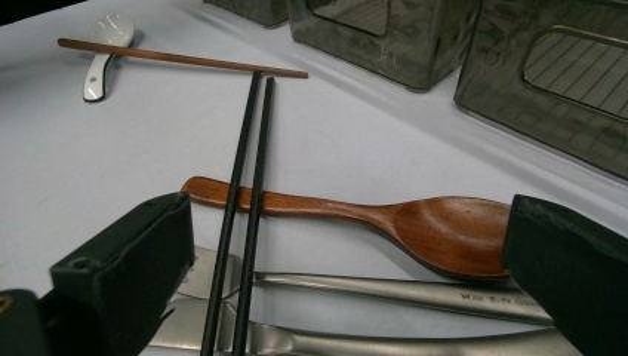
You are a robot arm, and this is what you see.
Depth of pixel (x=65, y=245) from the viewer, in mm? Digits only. 173
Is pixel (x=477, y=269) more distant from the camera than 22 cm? no
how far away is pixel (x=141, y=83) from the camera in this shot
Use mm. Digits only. 282
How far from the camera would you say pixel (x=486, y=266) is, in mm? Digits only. 129
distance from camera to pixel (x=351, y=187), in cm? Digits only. 17.7
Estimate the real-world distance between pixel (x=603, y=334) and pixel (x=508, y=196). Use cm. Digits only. 11.1
